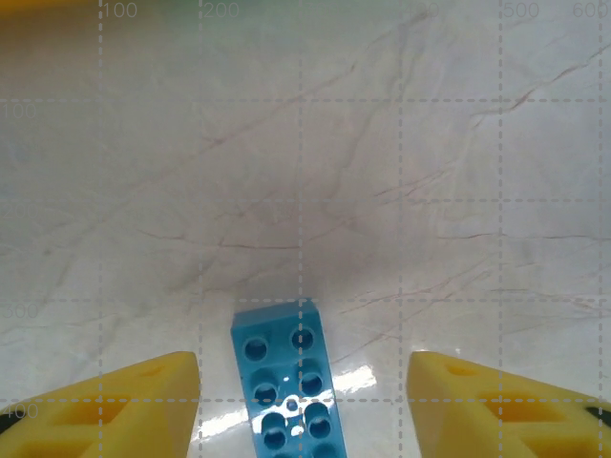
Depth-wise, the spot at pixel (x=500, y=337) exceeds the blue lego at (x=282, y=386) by 0.03 m.
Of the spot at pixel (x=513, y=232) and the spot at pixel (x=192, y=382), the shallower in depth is the spot at pixel (x=192, y=382).
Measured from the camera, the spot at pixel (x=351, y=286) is 0.15 m away.
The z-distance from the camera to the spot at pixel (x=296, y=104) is 0.15 m.
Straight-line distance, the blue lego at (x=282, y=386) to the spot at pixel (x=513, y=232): 0.11 m.
